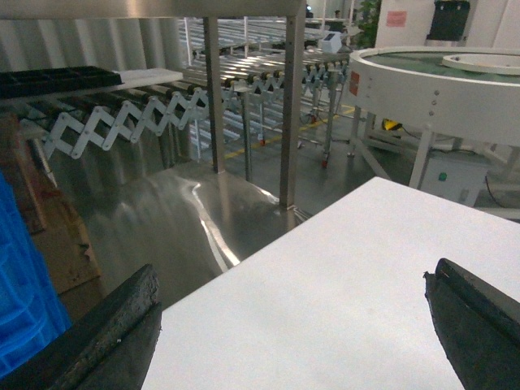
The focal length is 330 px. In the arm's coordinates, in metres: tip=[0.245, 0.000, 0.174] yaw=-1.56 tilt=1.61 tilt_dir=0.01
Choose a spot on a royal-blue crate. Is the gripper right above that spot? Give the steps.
Royal-blue crate: pixel (20, 301)
Where the gripper would land: below the image
Offset right in the image ≈ -0.242 m
Offset up in the image ≈ 0.153 m
Image right, in the arm's axes = (cos(yaw), sin(yaw)) = (cos(-1.56), sin(-1.56)) = (0.011, -1.000)
Image up, in the arm's axes = (-sin(yaw), cos(yaw)) = (1.000, 0.011)
Move = offset right × image right + offset up × image up = -0.242 × (0.011, -1.000) + 0.153 × (1.000, 0.011) = (0.150, 0.244) m
Target = tip + move = (0.245, 0.000) + (0.150, 0.244) = (0.395, 0.244) m
Distance to move = √(0.150² + 0.244²) = 0.286 m
Lined up (within 0.02 m)? 0.286 ≥ 0.02, so no
